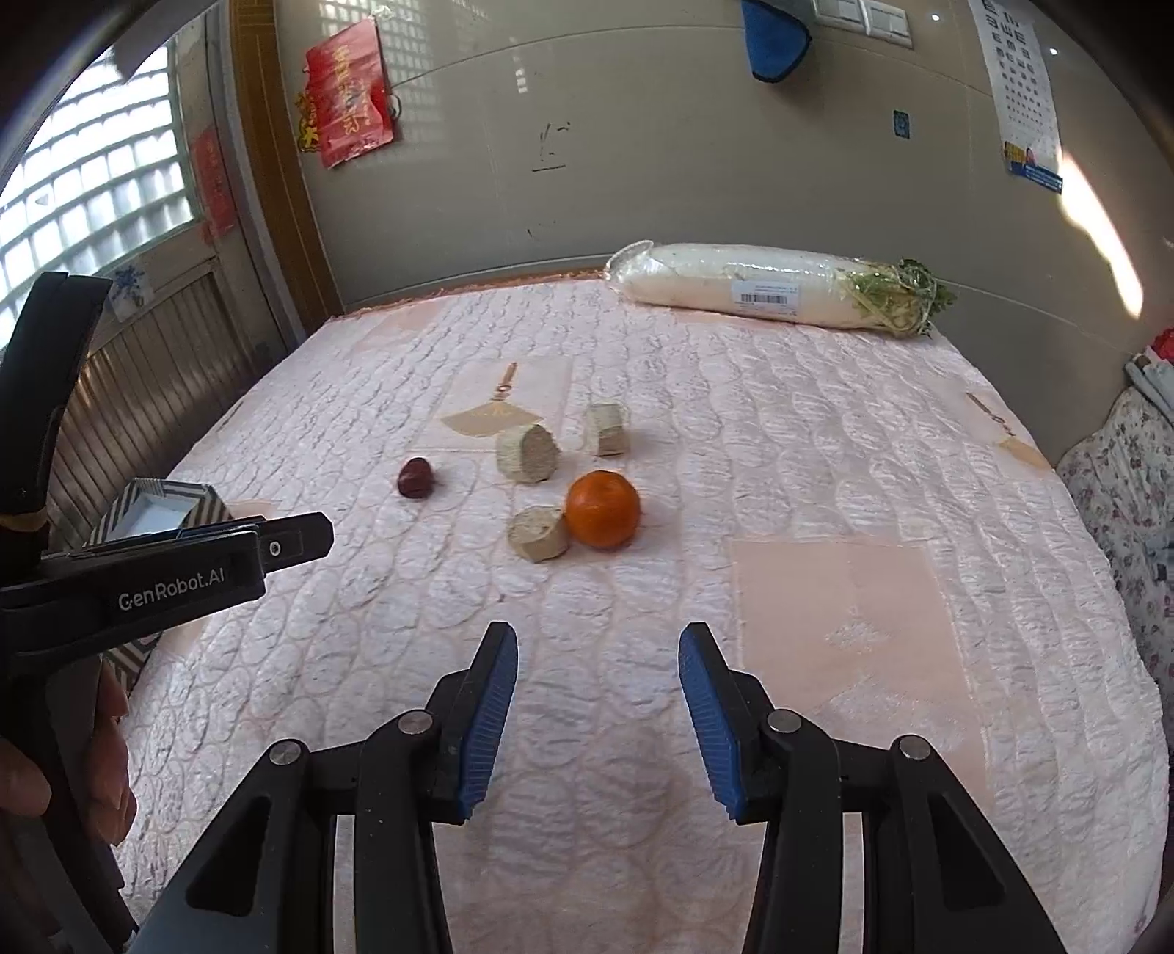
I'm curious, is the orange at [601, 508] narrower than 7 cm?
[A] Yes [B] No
A
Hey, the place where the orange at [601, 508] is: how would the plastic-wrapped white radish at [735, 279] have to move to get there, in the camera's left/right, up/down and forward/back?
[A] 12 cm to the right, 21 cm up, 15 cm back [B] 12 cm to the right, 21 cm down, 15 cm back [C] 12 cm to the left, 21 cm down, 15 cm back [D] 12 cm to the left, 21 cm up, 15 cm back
C
